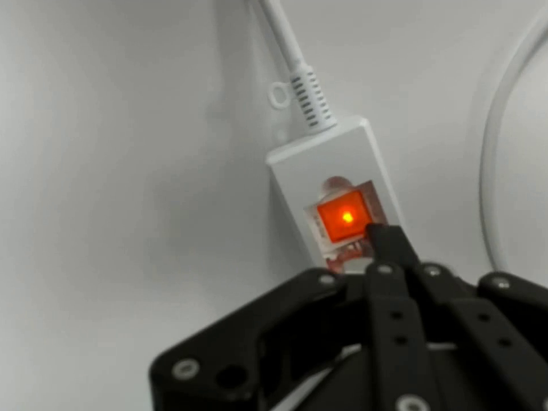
Is the spot at pixel (95, 278) nearer to the camera than the switch seen at (345, 214), or the other way round?
Answer: The switch seen at (345, 214).
Depth to the spot at pixel (71, 339), please.
Answer: 10.1 in.
Which is the more faraway one, the spot at pixel (268, 300) or the spot at pixel (364, 51)?
Answer: The spot at pixel (364, 51).
distance from camera to the spot at pixel (508, 95)?
Answer: 8.2 in.
Tell me the distance from the viewpoint to the spot at pixel (158, 60).
Answer: 8.5 in.
